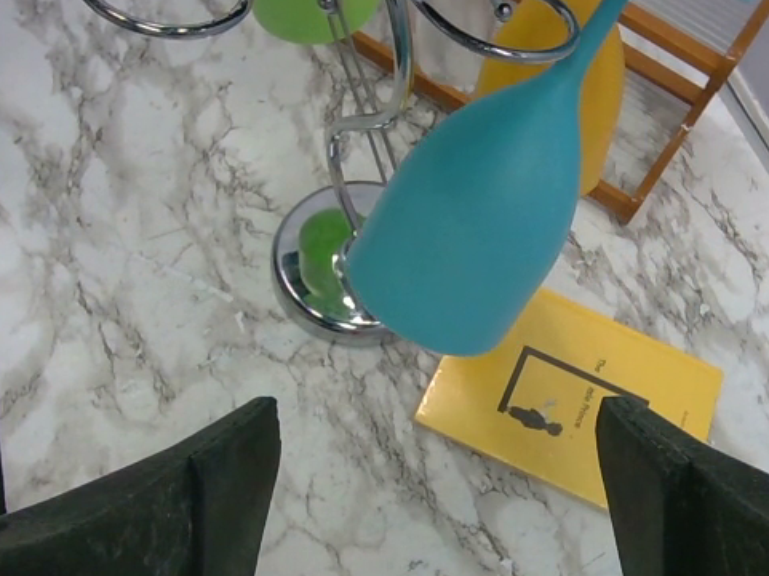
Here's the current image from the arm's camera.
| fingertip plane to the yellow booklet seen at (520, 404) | 18.4 cm |
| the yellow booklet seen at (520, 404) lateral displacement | 5.0 cm right |
